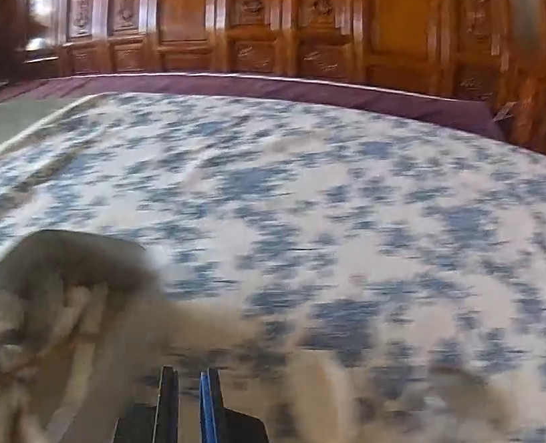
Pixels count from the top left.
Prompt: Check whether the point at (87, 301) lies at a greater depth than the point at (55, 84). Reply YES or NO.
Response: NO

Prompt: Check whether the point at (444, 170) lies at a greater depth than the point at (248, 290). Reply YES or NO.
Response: YES

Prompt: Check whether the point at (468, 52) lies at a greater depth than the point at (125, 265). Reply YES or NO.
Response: YES

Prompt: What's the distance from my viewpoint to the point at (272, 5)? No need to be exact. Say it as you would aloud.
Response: one hundred twenty centimetres

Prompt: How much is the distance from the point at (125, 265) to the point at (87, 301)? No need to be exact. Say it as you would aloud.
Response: four centimetres

